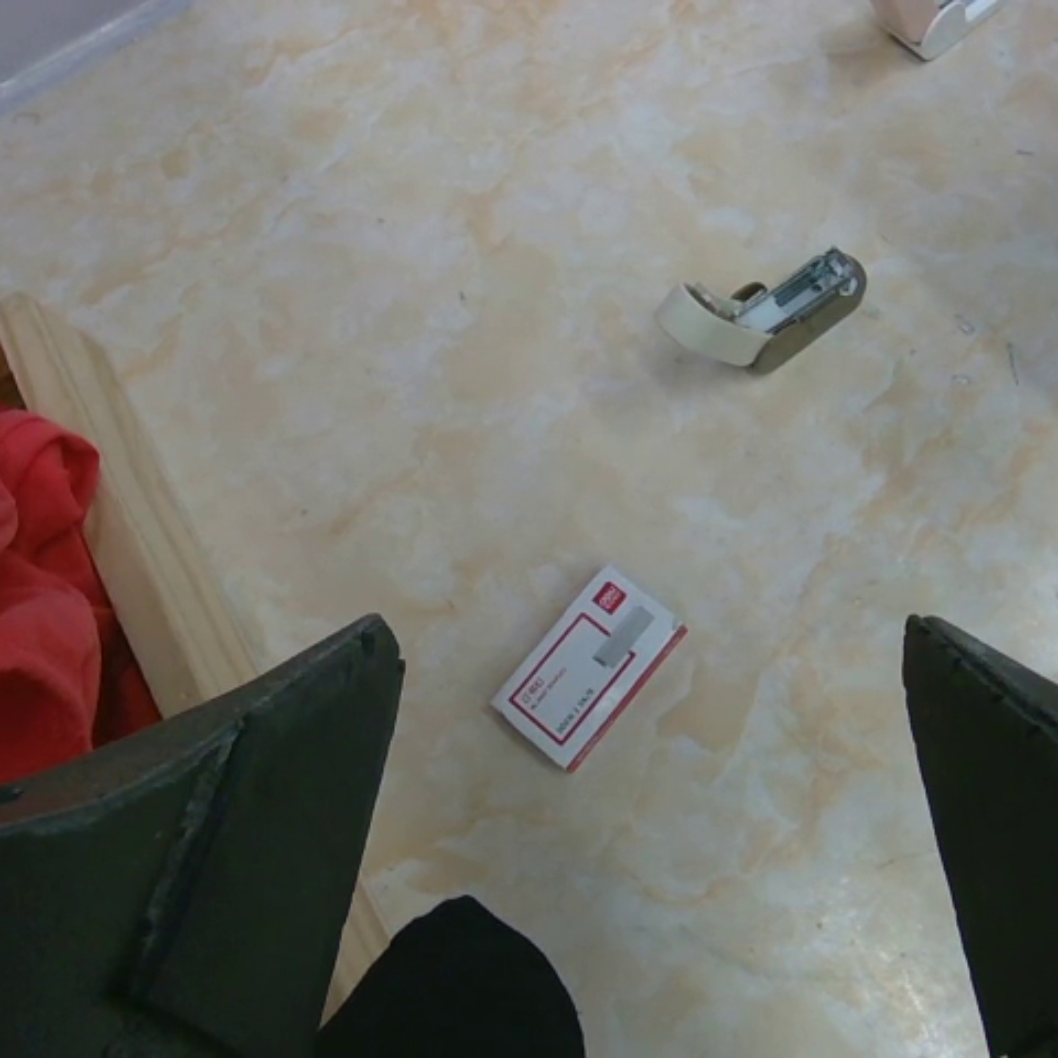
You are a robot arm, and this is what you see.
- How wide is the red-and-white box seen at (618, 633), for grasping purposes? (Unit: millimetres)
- My estimate is 39 mm.
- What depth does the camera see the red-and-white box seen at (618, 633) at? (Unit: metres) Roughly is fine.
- 0.32 m, roughly.
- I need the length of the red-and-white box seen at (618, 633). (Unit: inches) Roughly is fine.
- Probably 3 in.
